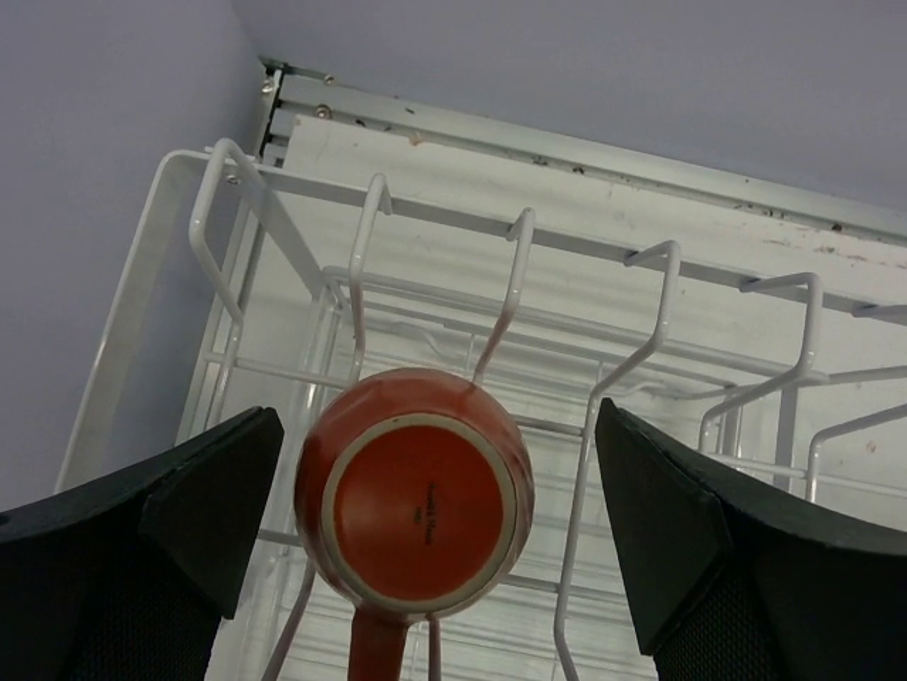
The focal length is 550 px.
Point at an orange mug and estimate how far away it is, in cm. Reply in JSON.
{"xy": [414, 497], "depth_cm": 10.9}
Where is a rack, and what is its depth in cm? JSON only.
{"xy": [445, 322], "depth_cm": 39.6}
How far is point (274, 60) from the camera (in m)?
0.422
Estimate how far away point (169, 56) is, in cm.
30.9
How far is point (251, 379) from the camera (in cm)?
38.1
